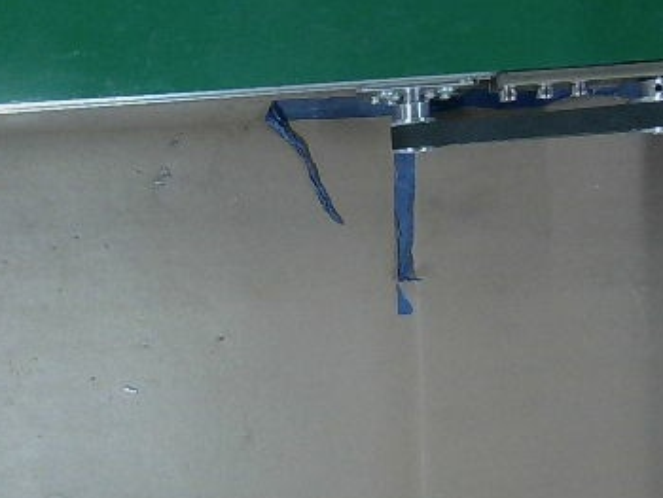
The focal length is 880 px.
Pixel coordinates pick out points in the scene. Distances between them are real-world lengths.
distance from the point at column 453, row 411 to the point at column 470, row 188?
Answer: About 112 millimetres apart.
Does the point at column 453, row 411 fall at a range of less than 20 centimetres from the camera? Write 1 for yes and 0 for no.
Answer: 0
